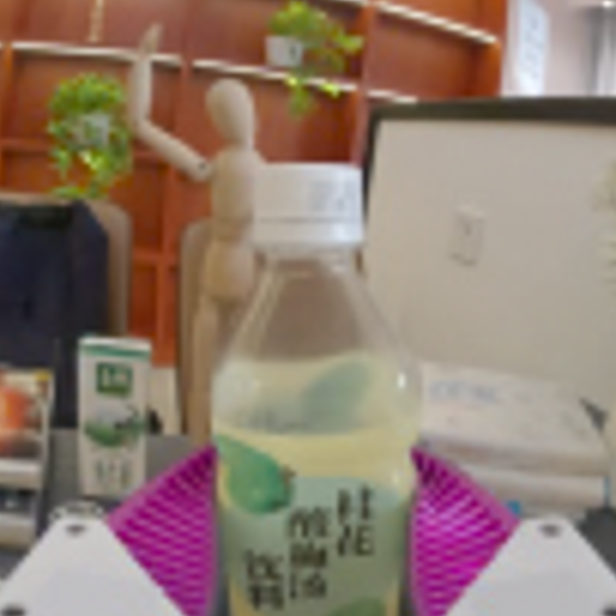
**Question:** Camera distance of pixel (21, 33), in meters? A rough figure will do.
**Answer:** 1.80

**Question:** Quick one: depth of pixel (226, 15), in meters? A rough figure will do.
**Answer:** 2.07

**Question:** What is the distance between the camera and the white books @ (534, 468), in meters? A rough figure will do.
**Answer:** 0.40

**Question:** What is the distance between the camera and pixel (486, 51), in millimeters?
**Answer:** 2491

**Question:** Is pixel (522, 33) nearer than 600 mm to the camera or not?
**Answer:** No.

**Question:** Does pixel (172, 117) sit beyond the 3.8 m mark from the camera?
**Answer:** No.

